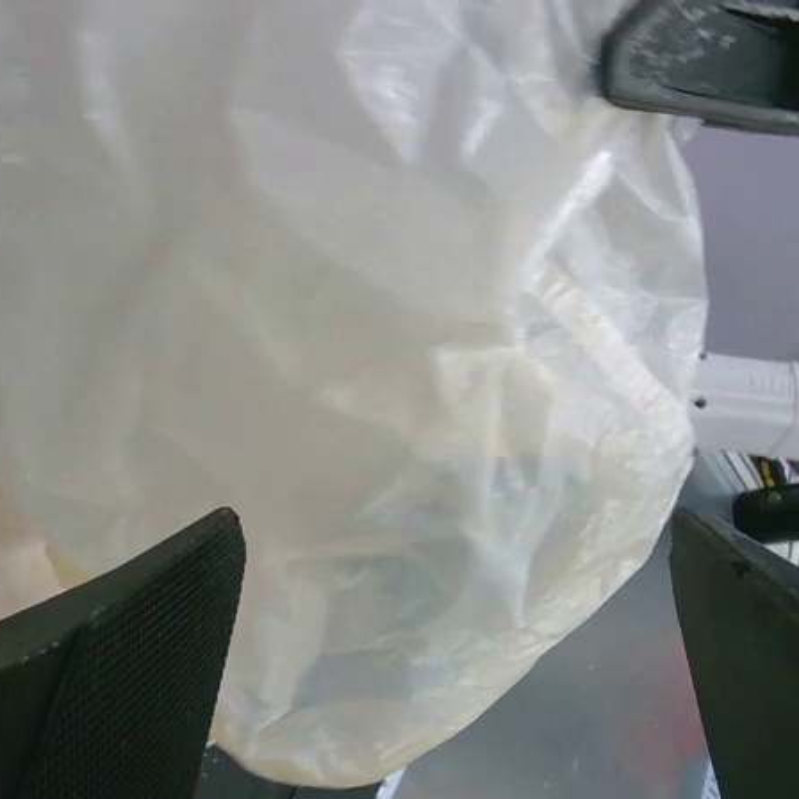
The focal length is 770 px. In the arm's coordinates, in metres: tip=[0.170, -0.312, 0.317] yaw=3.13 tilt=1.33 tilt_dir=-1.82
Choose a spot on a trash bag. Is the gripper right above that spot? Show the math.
Trash bag: at (441, 339)
Going straight down, the gripper lands at: (9, 636)
Error right in the image: about 0.005 m
Error up in the image: about 0.046 m
Image right, in the arm's axes = (cos(yaw), sin(yaw)) = (cos(3.13), sin(3.13)) = (-1.000, 0.012)
Image up, in the arm's axes = (-sin(yaw), cos(yaw)) = (-0.012, -1.000)
Move = error right * image right + error up * image up = 0.005 * (-1.000, 0.012) + 0.046 * (-0.012, -1.000) = (-0.006, -0.046) m
Target = tip + move = (0.170, -0.312) + (-0.006, -0.046) = (0.164, -0.358) m
Distance to move = sqrt((-0.006)^2 + (-0.046)^2) = 0.046 m
Lined up (within 0.02 m)? 0.046 >= 0.02, so no
